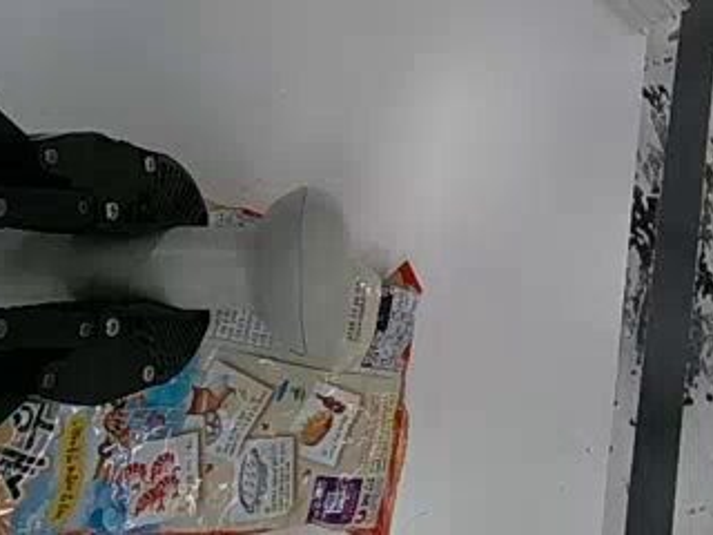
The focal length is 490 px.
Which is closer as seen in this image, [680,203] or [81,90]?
[81,90]

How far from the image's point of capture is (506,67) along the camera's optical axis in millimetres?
406

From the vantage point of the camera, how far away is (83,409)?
0.19 m

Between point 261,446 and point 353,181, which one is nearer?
point 261,446

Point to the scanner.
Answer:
(310, 277)

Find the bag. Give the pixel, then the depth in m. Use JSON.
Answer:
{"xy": [259, 478], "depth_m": 0.237}

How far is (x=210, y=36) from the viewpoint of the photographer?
27.9 cm

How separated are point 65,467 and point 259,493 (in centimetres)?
8.8

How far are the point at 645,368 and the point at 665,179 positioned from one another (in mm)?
779

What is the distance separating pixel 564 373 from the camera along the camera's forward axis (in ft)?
1.38

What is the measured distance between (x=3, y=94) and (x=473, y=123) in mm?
306

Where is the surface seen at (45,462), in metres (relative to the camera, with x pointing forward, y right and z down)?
(0.185, -0.119, 0.075)

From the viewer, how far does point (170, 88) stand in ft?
0.87

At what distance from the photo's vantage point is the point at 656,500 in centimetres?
182.4

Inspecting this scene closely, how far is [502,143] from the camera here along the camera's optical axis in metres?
0.40

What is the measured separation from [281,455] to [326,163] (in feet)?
0.59

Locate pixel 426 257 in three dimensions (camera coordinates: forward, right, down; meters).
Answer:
(0.354, 0.051, -0.007)

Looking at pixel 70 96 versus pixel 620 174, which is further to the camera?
pixel 620 174

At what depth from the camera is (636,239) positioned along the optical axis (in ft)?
6.03
